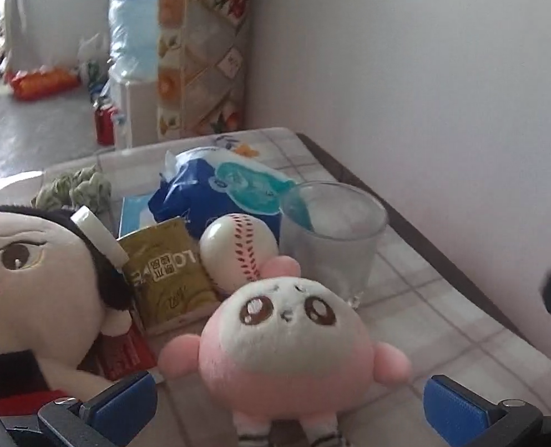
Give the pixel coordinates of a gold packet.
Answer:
(167, 275)

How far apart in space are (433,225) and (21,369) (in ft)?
1.753

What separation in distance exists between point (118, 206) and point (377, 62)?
0.428 m

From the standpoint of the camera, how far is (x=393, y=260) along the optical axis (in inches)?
14.25

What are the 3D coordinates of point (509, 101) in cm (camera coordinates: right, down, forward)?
(26.8, -15.2, 41.8)

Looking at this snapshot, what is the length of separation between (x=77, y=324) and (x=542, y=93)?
0.480 meters

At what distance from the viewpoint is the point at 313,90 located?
0.737 meters

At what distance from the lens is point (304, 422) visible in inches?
7.64

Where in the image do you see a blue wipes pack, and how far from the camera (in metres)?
(217, 186), 0.326 metres

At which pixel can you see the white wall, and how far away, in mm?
(511, 81), 409 mm

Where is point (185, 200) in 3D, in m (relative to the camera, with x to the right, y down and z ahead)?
(-0.070, -0.018, 0.317)

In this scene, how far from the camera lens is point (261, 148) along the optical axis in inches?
19.90

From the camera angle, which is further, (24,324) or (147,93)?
(147,93)

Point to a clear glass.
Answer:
[334,241]

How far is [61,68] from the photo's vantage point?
6.711 ft

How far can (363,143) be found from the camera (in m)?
0.656

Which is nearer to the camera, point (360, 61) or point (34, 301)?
point (34, 301)

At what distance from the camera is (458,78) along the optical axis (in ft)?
1.552

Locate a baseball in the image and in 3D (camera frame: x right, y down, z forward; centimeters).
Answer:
(239, 250), at (-2.3, 1.7, 27.4)

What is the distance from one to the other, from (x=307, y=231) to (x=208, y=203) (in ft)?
0.301

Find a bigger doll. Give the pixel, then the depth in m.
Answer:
(1,291), 0.168 m

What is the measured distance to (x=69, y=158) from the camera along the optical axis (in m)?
1.355

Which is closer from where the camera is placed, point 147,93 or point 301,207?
point 301,207
